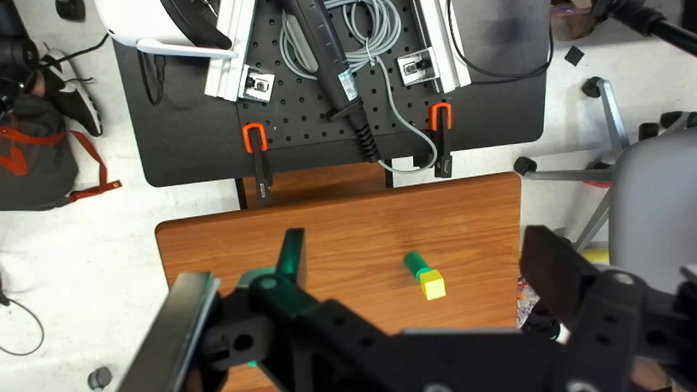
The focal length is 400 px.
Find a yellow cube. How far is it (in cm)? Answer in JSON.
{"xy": [432, 281], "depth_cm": 61.1}
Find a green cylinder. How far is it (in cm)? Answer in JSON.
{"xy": [415, 263], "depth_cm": 65.9}
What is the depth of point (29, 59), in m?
0.415
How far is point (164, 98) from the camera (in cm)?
55.1
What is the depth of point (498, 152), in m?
1.521
